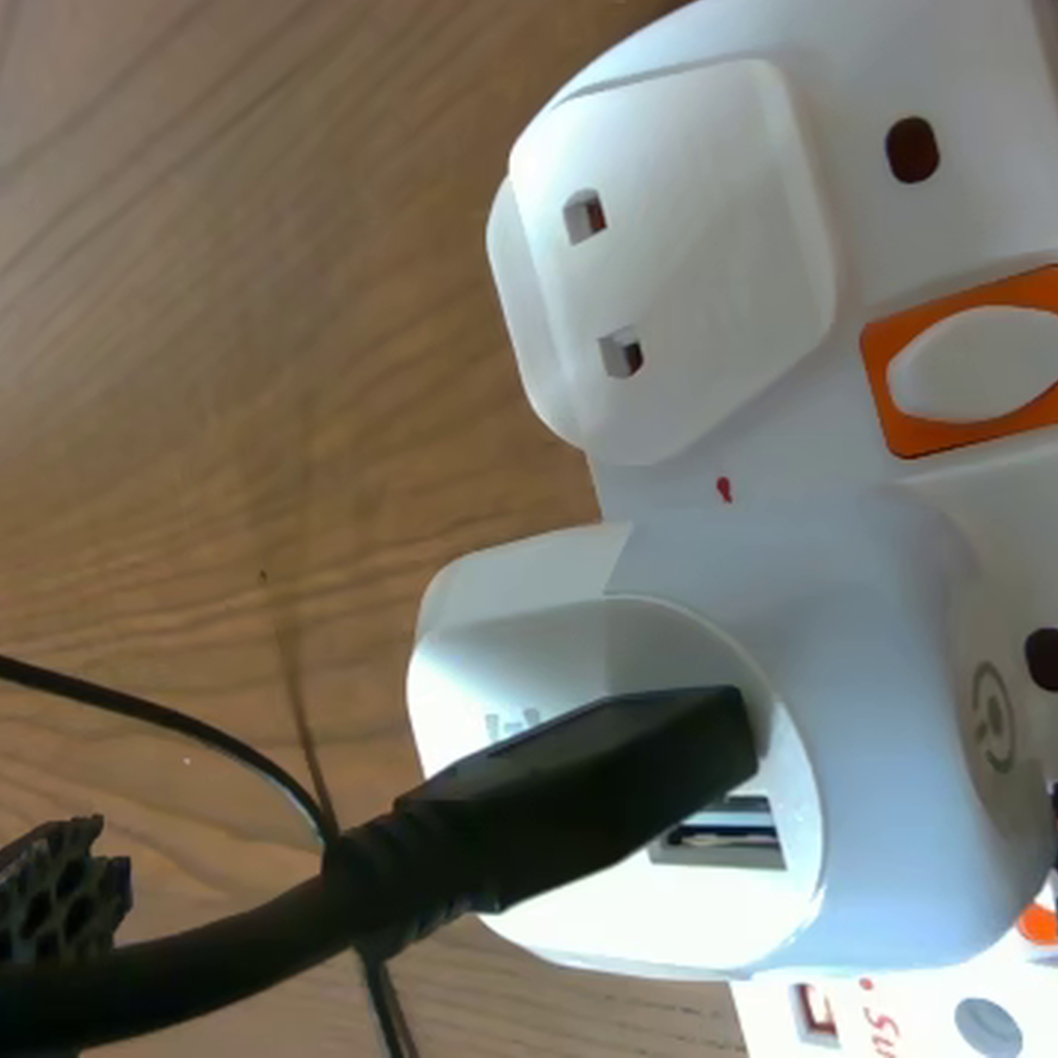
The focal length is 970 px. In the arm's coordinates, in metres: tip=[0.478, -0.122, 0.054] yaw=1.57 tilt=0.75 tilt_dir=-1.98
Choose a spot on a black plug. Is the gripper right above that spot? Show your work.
Black plug: pixel (552, 804)
Where the gripper would land: (582, 851)
Offset right in the picture: about 0.017 m (measured parallel to the ground, though from here the point appears left of the landing spot)
Offset up in the picture: about 0.020 m
Picture right, in the arm's axes = (cos(yaw), sin(yaw)) = (cos(1.57), sin(1.57)) = (0.001, 1.000)
Picture up, in the arm's axes = (-sin(yaw), cos(yaw)) = (-1.000, 0.001)
Move = offset right * picture right + offset up * picture up = 0.017 * (0.001, 1.000) + 0.020 * (-1.000, 0.001) = (-0.020, 0.017) m
New position = tip + move = (0.478, -0.122) + (-0.020, 0.017) = (0.458, -0.105) m
Distance to move = sqrt((-0.020)^2 + 0.017^2) = 0.026 m
Lined up (within 0.02 m)? 0.026 >= 0.02, so no
